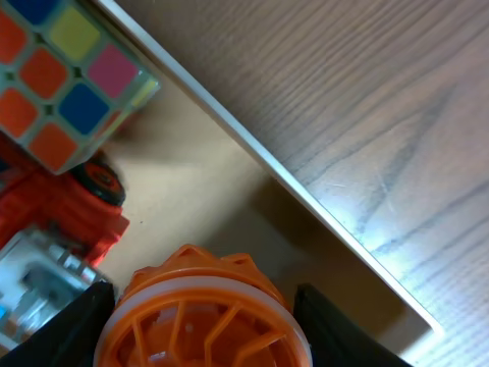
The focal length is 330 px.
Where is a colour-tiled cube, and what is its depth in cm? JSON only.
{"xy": [45, 71], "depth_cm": 12.0}
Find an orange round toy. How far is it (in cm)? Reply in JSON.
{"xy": [201, 315], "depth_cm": 7.3}
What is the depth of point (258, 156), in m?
0.186
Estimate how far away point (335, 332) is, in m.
0.065
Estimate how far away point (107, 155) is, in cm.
18.5
